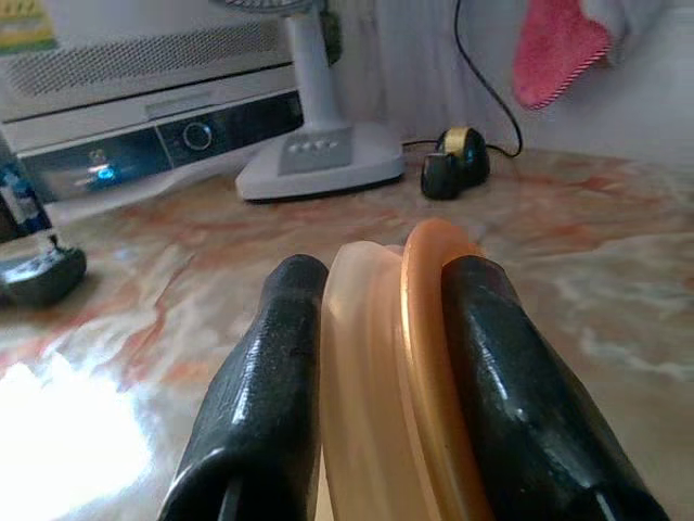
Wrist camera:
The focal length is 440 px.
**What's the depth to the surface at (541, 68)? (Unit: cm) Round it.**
61

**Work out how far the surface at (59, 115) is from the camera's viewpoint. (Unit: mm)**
716

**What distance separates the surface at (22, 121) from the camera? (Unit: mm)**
694

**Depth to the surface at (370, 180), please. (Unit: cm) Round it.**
57

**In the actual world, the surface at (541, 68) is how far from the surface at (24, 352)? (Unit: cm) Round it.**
68

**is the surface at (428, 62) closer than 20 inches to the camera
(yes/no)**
No

